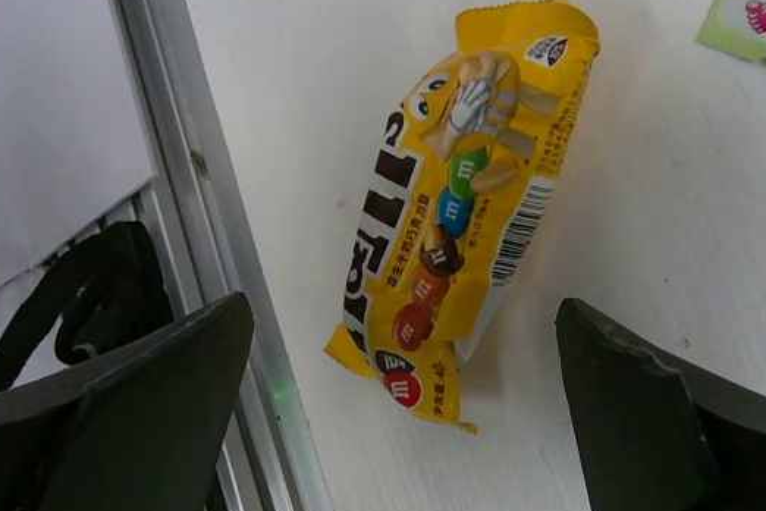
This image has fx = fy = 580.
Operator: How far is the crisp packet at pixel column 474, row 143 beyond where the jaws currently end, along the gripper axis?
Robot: 2.4 cm
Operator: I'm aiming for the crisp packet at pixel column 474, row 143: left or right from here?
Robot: right
